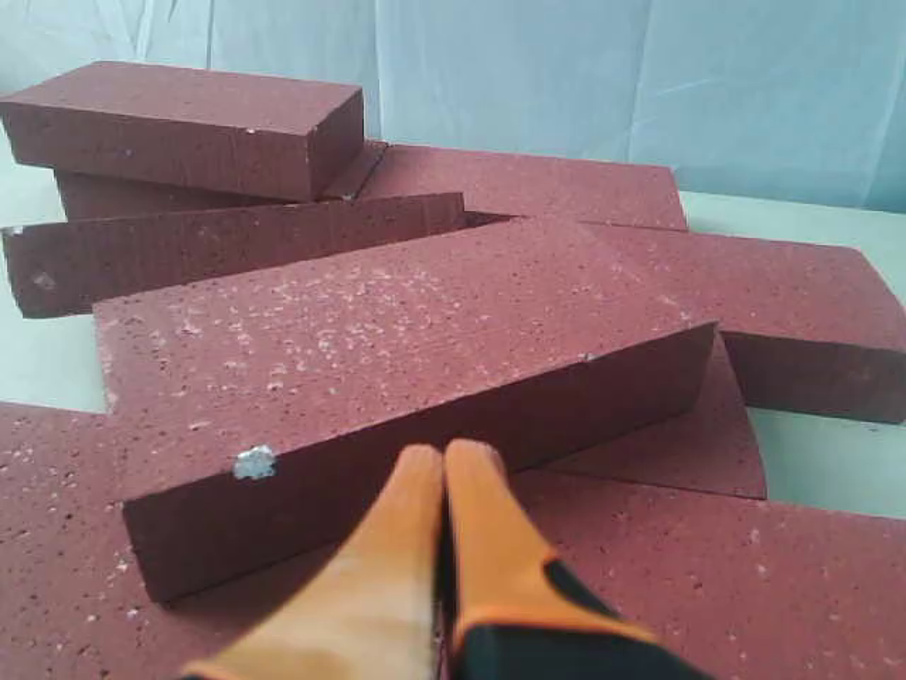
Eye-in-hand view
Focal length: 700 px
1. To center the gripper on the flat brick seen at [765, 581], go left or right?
right
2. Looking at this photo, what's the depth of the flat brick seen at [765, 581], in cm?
roughly 25.2 centimetres
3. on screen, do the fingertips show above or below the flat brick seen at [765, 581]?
above
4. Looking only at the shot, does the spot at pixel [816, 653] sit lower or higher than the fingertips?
lower
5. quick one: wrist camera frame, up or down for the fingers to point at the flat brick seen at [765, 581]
down
